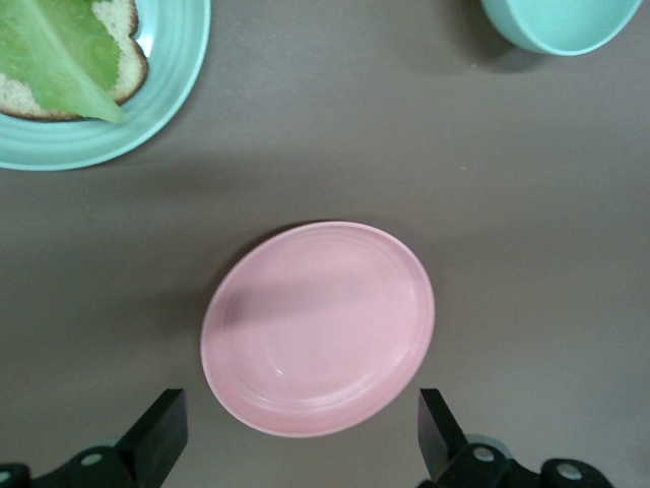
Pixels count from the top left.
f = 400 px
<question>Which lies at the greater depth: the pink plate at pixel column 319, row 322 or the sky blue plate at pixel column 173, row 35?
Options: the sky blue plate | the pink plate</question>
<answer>the pink plate</answer>
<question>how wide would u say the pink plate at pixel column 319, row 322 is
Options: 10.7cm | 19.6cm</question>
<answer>19.6cm</answer>
